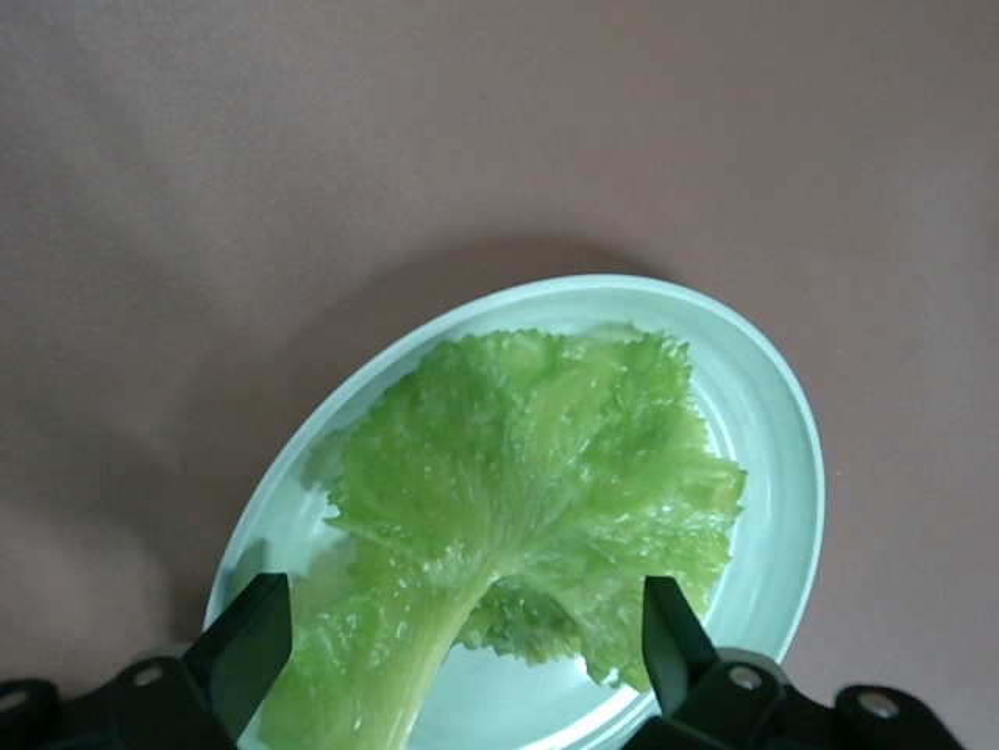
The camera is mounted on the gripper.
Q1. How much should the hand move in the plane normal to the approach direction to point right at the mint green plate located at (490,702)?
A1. right by 0.6 cm; down by 4.6 cm

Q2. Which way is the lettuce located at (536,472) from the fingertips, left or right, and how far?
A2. right by 1.9 cm

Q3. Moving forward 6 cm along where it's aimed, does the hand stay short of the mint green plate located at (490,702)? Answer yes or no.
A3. no

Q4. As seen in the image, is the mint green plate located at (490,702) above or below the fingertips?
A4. below

